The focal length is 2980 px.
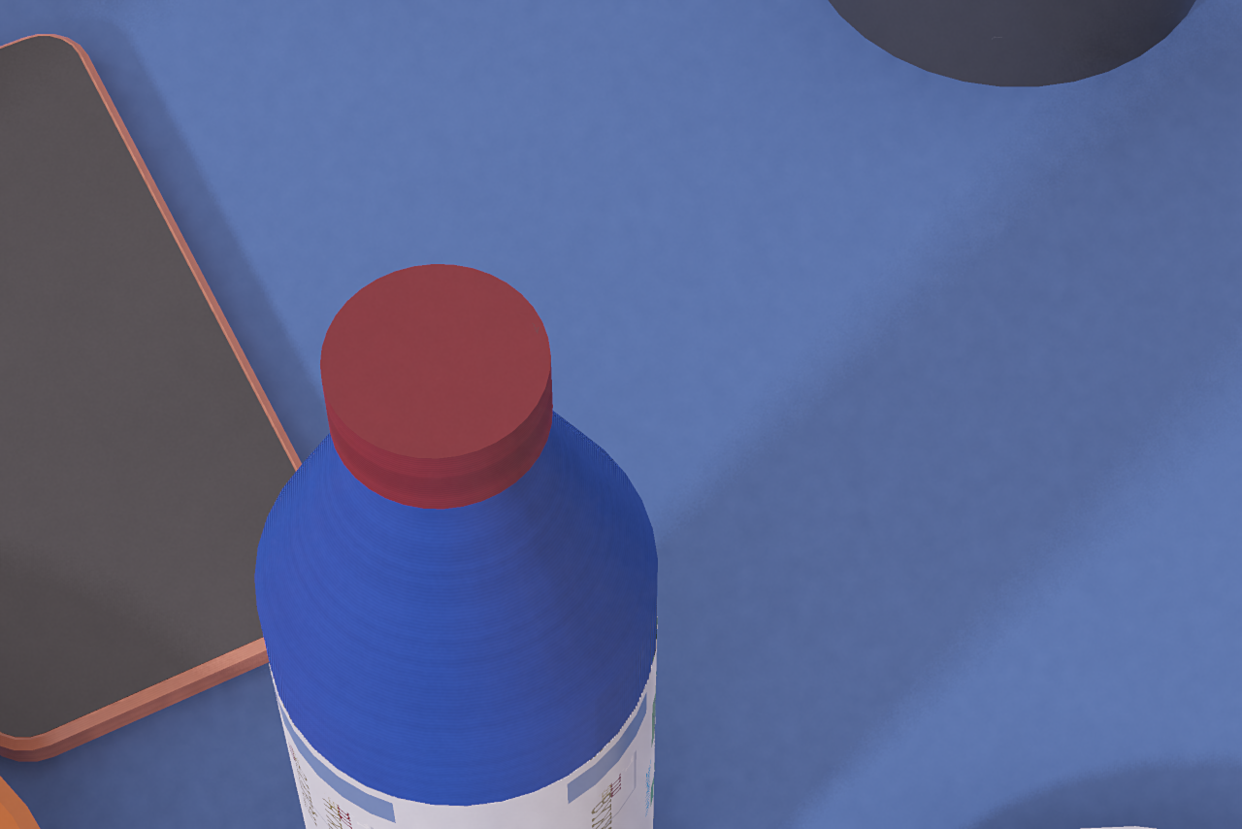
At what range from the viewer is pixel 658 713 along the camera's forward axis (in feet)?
1.861

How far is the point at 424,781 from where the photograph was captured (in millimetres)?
430

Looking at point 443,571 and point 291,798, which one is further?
point 291,798

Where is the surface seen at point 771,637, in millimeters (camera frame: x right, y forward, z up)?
(29, 576, -43)

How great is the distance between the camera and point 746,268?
62.1 centimetres

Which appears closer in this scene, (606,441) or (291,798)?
(291,798)

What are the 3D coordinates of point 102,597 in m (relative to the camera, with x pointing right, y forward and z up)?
(-0.099, 0.571, -0.035)

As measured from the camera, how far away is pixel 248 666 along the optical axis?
0.569 meters

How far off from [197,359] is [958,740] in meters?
0.169

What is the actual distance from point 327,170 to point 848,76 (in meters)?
0.115

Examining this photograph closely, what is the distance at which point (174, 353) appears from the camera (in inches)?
23.62

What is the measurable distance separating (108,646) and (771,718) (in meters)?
0.127

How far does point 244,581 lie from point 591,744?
0.154 m

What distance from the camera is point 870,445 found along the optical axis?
0.598 m

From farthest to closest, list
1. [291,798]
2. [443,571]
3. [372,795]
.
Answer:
[291,798], [372,795], [443,571]

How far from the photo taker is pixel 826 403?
60.3 cm

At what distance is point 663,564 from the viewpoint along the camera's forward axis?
1.917ft

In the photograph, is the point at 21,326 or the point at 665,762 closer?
the point at 665,762

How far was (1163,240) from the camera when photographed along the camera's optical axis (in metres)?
0.624

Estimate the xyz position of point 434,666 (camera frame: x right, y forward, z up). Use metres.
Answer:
(-0.026, 0.412, -0.035)

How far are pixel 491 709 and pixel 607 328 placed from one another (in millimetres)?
206

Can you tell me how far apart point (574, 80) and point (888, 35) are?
0.225 feet

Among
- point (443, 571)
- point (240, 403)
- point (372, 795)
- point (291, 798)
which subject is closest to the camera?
point (443, 571)
